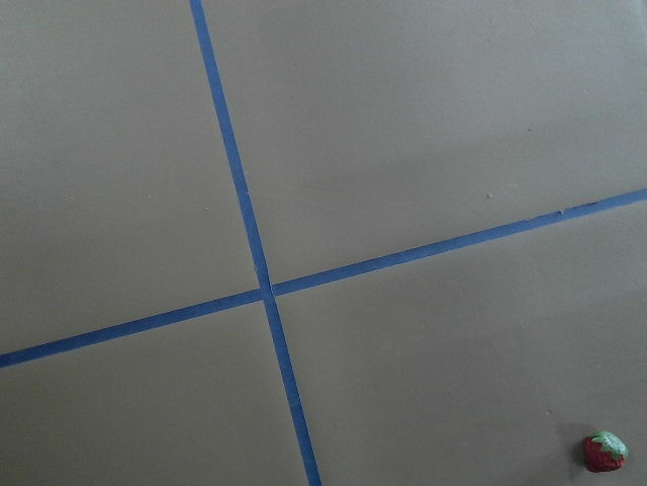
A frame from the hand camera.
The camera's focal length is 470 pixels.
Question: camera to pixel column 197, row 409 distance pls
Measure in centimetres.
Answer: roughly 37.7 cm

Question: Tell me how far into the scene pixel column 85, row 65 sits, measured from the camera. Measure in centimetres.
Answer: roughly 39.4 cm

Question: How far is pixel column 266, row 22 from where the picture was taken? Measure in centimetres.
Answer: roughly 41.0 cm

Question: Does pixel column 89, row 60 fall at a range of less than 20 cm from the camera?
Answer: no

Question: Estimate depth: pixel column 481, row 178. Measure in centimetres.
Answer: roughly 41.4 cm

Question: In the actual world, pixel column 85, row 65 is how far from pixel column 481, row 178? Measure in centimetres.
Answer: roughly 35.2 cm

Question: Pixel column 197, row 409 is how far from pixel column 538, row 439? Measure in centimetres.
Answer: roughly 28.6 cm

